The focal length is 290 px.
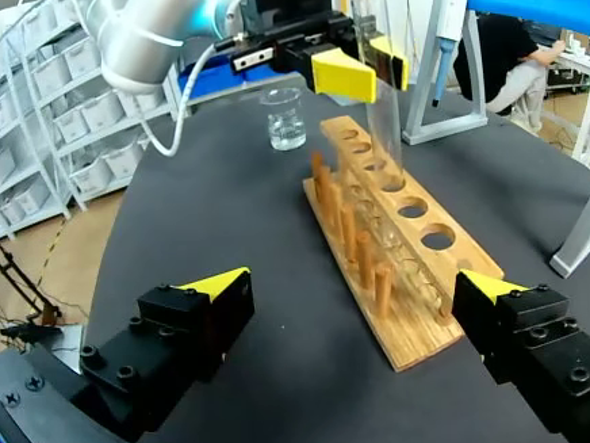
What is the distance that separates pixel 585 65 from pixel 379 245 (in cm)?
172.1

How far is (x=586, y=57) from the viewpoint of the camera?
0.780 metres

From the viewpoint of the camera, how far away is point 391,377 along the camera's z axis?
0.579ft

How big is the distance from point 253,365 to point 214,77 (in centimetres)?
174.4

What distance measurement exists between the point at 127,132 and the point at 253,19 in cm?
227.1

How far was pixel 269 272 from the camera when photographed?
0.898 feet

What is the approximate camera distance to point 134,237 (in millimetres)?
354

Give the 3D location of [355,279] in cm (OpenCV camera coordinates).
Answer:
(4.8, 4.9, 23.2)

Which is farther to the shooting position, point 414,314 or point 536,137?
point 536,137

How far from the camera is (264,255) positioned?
0.958 ft

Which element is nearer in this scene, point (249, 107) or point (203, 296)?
point (203, 296)

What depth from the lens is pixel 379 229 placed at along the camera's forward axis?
0.853 feet

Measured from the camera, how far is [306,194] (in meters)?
0.332

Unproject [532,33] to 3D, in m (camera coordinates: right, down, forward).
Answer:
(1.607, -1.269, 1.128)

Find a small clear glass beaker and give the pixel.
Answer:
(283, 118)

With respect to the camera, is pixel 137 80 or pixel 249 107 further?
pixel 249 107

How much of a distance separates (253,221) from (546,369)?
1.028ft

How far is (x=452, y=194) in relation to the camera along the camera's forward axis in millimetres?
292
